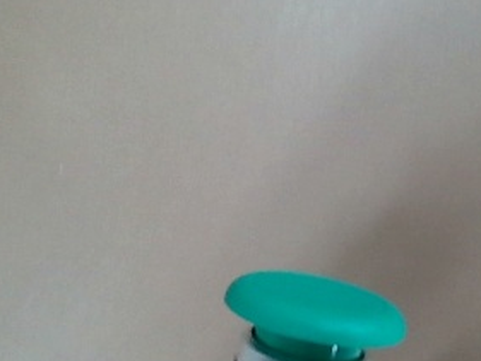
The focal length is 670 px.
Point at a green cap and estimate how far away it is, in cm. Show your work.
Location: (314, 310)
Endpoints: (226, 289), (402, 340)
Span in pixels = √((402 - 226)² + (340 - 289)²) = 183 px
Physical span ≈ 3.9 cm
Depth = focal length × physical span / span in pixels = 670 × 3.9 / 183 = 14.3 cm
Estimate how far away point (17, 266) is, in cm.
43.7
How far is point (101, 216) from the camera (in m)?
0.42
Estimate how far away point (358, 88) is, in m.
0.39
